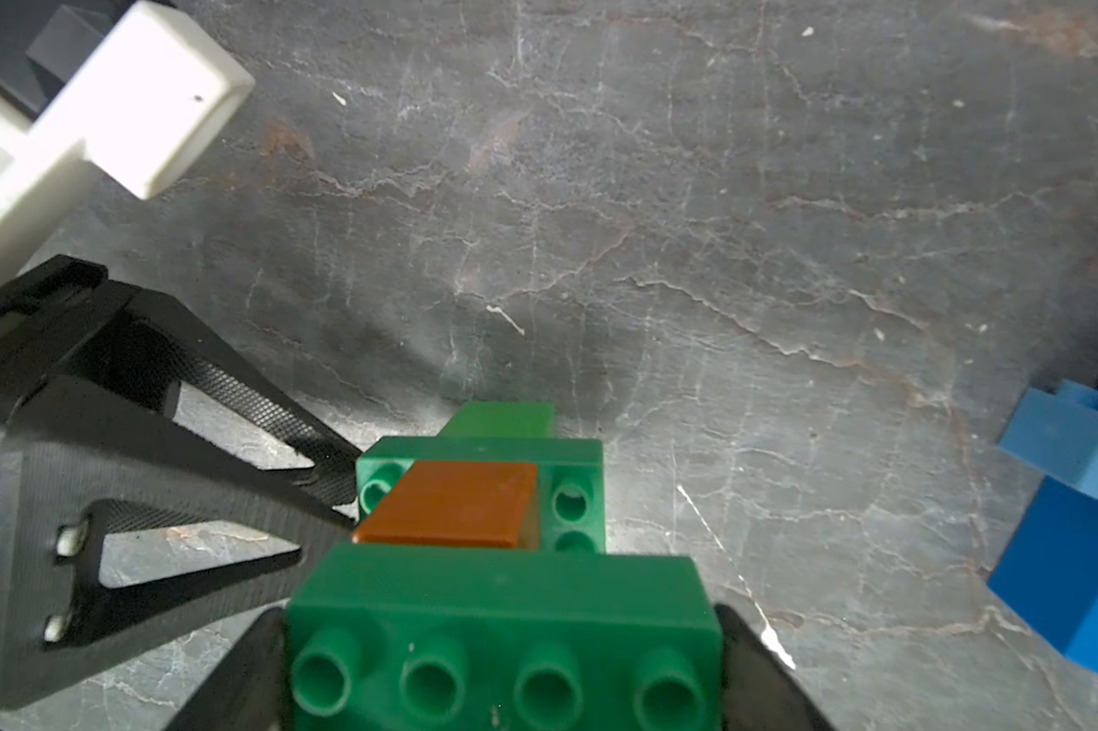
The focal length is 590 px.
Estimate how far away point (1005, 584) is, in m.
0.17
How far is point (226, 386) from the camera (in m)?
0.17
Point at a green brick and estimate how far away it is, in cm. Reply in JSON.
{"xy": [506, 683], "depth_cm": 8.4}
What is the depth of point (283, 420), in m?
0.17
